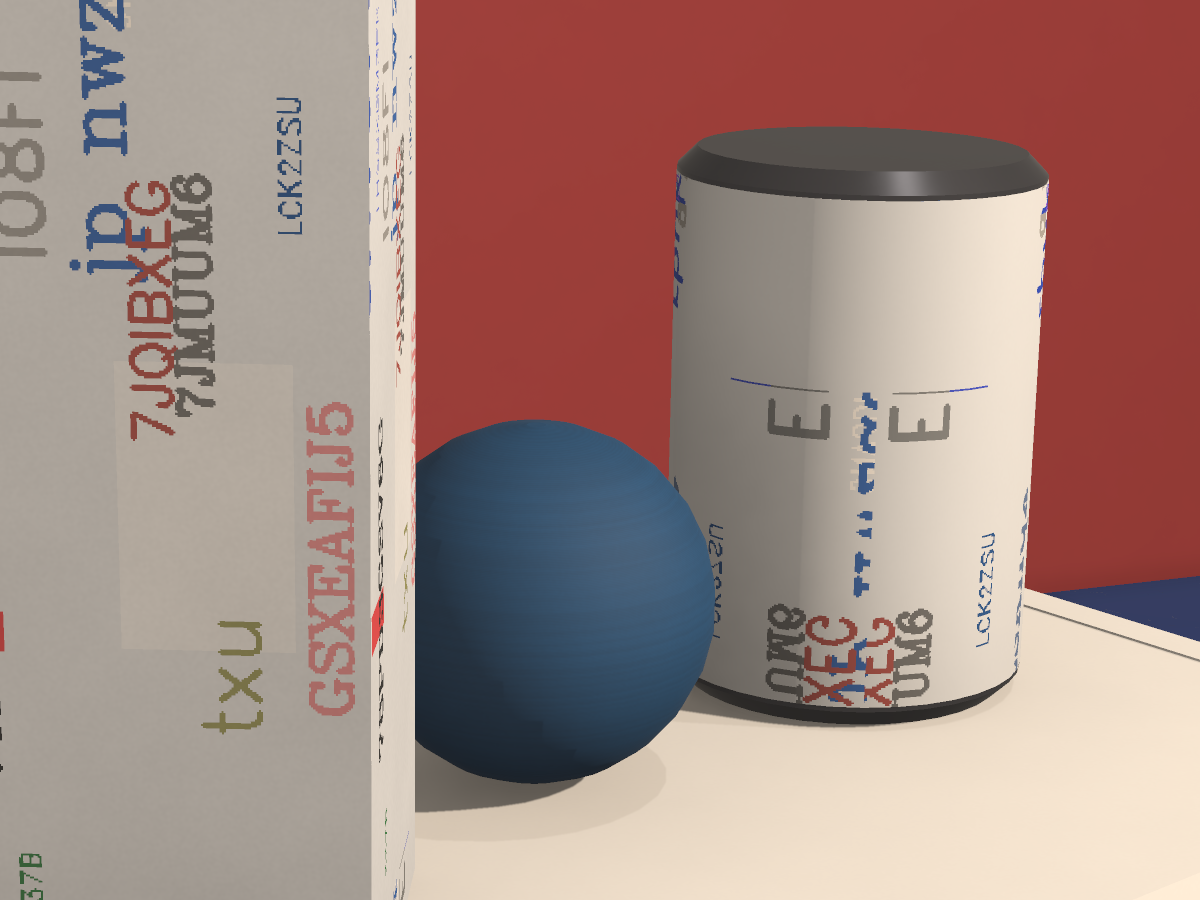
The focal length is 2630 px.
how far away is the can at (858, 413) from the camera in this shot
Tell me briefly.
It's 0.500 metres away.
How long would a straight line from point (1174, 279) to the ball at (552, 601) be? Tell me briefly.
3.094 metres or so.
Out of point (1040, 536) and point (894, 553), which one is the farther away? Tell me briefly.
Point (1040, 536), I'd say.
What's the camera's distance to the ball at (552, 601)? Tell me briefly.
Looks like 0.450 metres.
